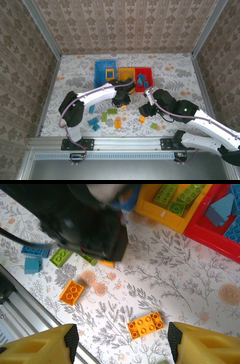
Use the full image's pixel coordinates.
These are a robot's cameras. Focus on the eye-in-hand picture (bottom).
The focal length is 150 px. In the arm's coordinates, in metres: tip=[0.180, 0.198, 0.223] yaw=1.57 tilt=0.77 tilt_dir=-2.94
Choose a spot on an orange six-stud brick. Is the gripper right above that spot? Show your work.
Orange six-stud brick: at (145, 325)
Spot straight below the gripper: (141, 324)
Error right in the picture ≈ 0.007 m
Error up in the picture ≈ -0.002 m
Picture right, in the arm's axes = (cos(yaw), sin(yaw)) = (cos(1.57), sin(1.57)) = (0.001, 1.000)
Picture up, in the arm's axes = (-sin(yaw), cos(yaw)) = (-1.000, 0.001)
Move = error right × picture right + error up × picture up = 0.007 × (0.001, 1.000) + (-0.002) × (-1.000, 0.001) = (0.002, 0.007) m
Goal = tip + move = (0.180, 0.198) + (0.002, 0.007) = (0.182, 0.205) m
Length of the move = √(0.002² + 0.007²) = 0.007 m
Lined up (within 0.02 m)? 0.007 < 0.02, so yes
